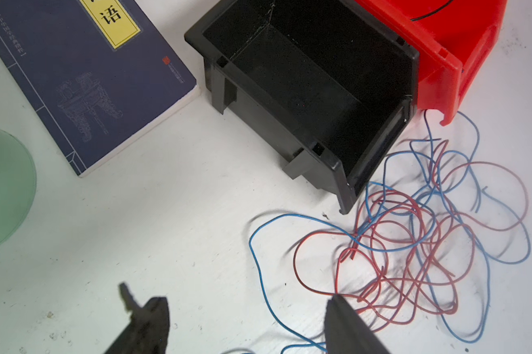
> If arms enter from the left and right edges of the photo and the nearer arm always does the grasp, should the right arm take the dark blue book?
no
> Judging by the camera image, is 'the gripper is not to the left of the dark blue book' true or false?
true
